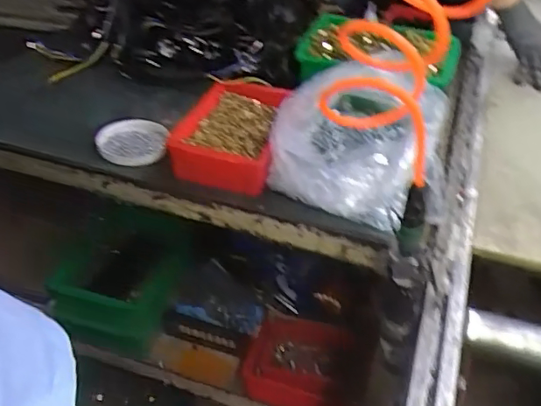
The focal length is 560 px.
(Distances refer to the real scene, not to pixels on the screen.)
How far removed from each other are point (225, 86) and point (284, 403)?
0.517 meters

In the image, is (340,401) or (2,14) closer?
(340,401)

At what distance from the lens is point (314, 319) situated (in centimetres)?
100.6

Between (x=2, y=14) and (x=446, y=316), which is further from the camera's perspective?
(x=2, y=14)

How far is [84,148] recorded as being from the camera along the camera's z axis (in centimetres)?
78.4

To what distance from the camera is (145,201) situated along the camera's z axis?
0.740 meters

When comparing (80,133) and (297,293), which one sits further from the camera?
(297,293)

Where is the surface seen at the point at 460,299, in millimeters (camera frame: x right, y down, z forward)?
(212, 108, 626)

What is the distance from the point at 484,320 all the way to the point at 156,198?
42.2 centimetres

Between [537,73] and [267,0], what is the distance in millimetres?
508

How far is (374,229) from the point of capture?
69.1 centimetres

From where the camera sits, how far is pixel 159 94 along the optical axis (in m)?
0.887

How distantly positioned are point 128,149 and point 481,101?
583 mm

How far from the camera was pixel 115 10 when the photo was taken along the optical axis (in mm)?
949

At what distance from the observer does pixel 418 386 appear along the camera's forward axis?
0.530 metres

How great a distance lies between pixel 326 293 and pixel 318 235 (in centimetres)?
35.1

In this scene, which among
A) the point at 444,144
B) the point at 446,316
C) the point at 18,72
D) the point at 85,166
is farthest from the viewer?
the point at 18,72

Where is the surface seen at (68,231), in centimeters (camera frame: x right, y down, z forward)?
(-38.9, 5.5, 108.1)

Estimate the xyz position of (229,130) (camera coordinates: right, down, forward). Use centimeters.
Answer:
(-5.7, -10.2, 78.7)

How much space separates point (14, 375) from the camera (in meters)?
0.344

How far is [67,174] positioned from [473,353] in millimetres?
739

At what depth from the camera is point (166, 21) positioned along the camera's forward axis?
0.923 meters

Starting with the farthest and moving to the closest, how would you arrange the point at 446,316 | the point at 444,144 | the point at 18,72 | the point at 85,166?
the point at 18,72
the point at 444,144
the point at 85,166
the point at 446,316
